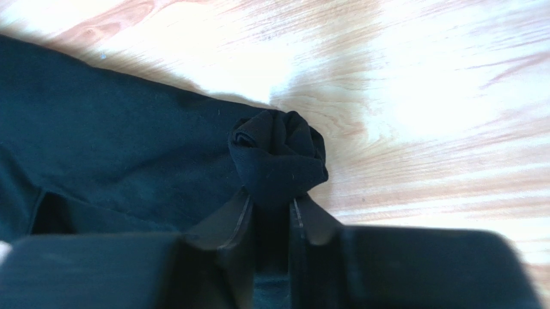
Q: what depth is point column 264, row 102 at
a: 28 centimetres
b: 16 centimetres
A: b
Q: Kindly provide the distance between point column 194, row 96 and point column 401, row 45.
a: 12 centimetres
b: 23 centimetres
A: a
Q: what depth is point column 453, row 129 at
a: 10 centimetres
b: 14 centimetres
A: b
Q: How far into the scene is point column 194, row 96, counting from the camera?
a: 17 centimetres
b: 5 centimetres
c: 7 centimetres
d: 11 centimetres
A: a
